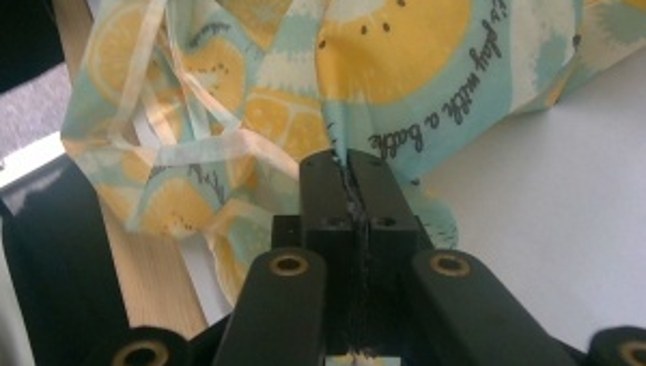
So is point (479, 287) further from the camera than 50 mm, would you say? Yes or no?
Yes.
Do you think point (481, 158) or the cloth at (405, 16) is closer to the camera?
That would be the cloth at (405, 16).
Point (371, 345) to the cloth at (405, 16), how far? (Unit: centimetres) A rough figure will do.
It's about 9 cm.
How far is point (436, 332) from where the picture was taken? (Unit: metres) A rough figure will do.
0.06 m from the camera.
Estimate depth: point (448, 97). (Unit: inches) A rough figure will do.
6 in.
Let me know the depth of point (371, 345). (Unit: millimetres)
The depth is 85 mm.
